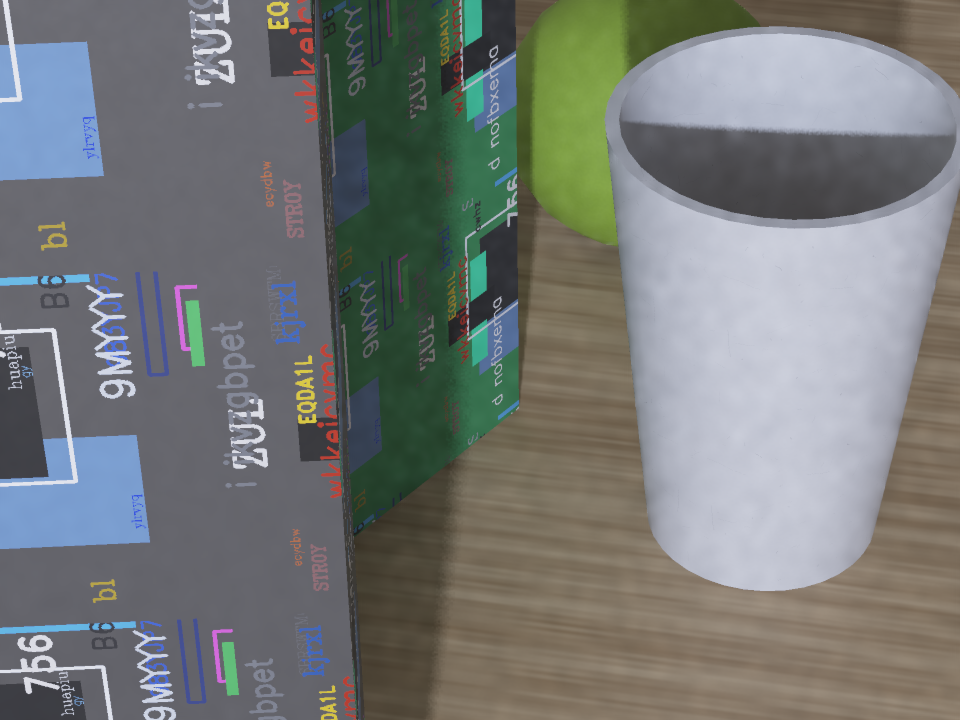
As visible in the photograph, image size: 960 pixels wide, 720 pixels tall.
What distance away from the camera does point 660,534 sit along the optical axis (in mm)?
605

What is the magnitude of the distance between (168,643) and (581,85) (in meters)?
0.290

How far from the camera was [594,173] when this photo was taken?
2.167 ft

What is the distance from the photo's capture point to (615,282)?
0.687 metres

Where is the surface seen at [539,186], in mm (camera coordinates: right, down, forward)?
(15, -44, 677)

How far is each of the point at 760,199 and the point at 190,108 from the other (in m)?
0.277

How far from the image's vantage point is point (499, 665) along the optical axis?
579 millimetres

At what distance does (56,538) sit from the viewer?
385 millimetres

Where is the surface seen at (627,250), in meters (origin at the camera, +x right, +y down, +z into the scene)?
(0.031, -0.023, 0.555)

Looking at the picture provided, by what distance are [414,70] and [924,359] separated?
17.3 centimetres

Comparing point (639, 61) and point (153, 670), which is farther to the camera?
point (639, 61)

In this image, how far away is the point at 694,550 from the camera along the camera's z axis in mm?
595

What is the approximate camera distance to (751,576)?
59.3 cm

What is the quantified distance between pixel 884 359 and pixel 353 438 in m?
0.121

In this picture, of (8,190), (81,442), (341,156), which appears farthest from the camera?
(341,156)

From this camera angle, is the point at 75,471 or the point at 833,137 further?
the point at 833,137

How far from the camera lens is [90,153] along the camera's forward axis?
344 mm
